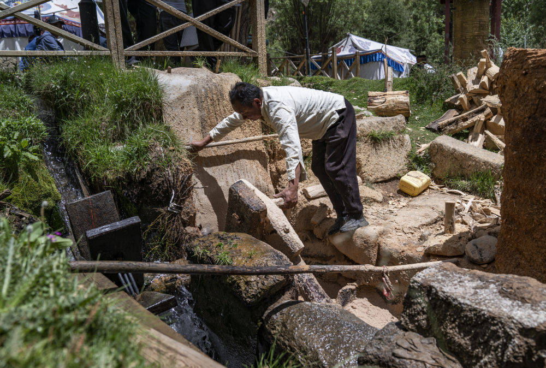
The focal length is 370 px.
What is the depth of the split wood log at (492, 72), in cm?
681.2
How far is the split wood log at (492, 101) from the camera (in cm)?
658.2
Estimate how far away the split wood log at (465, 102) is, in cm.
698.4
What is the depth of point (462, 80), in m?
7.316
